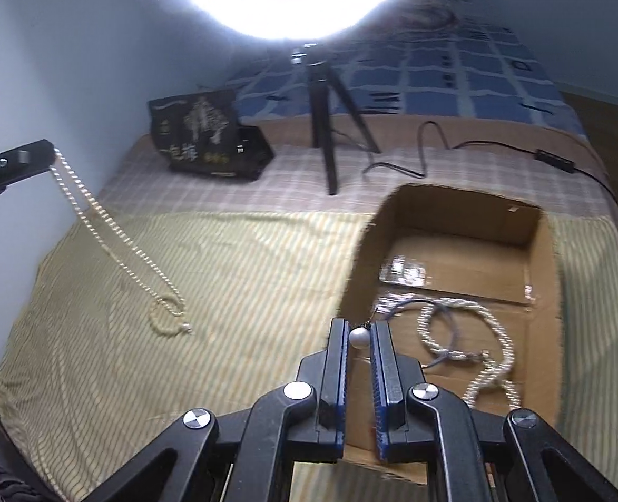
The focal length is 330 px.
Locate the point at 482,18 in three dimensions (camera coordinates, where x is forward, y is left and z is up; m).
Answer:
(1.046, -0.759, 1.081)

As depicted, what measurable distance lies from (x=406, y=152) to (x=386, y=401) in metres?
0.448

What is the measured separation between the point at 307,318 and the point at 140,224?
1.143ft

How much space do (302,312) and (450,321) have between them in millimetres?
147

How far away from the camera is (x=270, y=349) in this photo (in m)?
0.308

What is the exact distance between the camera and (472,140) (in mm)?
448

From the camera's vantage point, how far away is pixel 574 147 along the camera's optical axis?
1.293ft

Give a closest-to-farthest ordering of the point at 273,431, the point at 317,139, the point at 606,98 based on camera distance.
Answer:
the point at 273,431 → the point at 317,139 → the point at 606,98

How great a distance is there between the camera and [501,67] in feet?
2.224

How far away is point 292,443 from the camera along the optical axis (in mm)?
66

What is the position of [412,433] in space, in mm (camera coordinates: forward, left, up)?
(64, -23, -43)

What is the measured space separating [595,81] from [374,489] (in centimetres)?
192.3

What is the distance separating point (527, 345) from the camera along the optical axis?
238 mm

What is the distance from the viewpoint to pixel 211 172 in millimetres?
516

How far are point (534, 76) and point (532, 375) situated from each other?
825 millimetres

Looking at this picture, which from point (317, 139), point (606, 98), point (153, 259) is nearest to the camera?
point (153, 259)

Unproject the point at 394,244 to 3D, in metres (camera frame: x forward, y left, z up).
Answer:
(0.344, -0.092, 0.007)

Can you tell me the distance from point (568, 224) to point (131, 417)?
1.845ft

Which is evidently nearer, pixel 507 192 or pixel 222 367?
pixel 222 367

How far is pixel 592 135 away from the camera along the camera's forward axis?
34.98 inches

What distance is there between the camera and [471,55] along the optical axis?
75.2cm

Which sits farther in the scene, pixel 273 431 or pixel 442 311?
pixel 442 311

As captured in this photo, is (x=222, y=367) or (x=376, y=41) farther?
(x=376, y=41)
